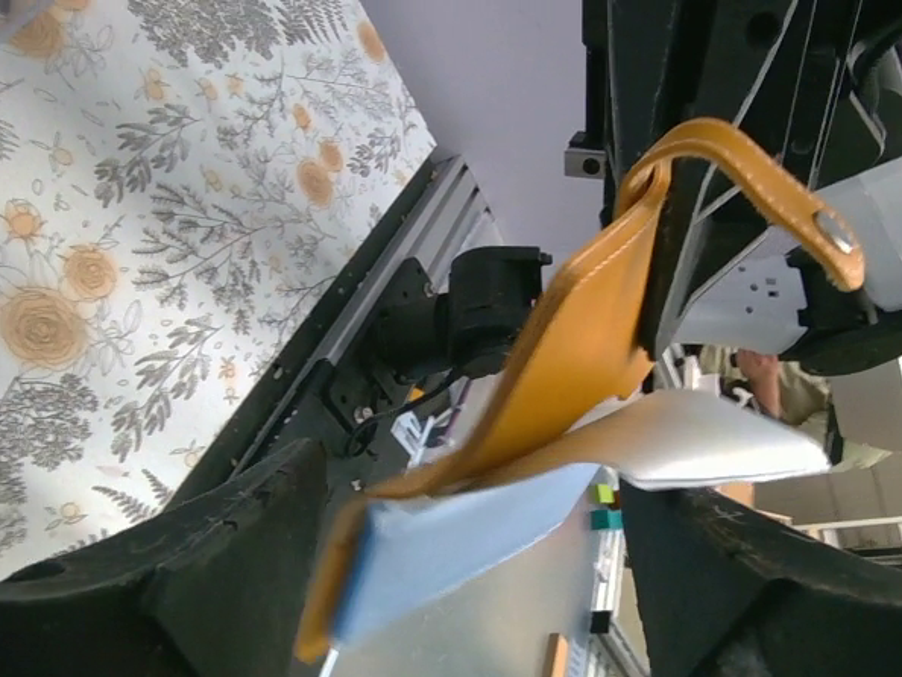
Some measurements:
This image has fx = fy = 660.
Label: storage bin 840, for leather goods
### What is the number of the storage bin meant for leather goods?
The storage bin is number 840.

### What lateral correction lines the TCP up with the point at (711, 440)? Tell me briefly.
Just about 44 mm right.

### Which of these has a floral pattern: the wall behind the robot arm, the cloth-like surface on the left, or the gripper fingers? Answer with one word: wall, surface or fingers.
Surface

### Is my end effector aligned on the point at (574, 334) inside 30 mm?
No.

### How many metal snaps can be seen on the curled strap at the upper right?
Just one

### Which way is the blue pocket at (453, 547) from the fingertips, left or right, and how far? Tell me briefly.
For the blue pocket at (453, 547): 2 mm left.

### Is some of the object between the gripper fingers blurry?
Yes, its lower part looks blurry.

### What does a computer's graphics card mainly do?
It mainly produces the images that are shown on the screen.

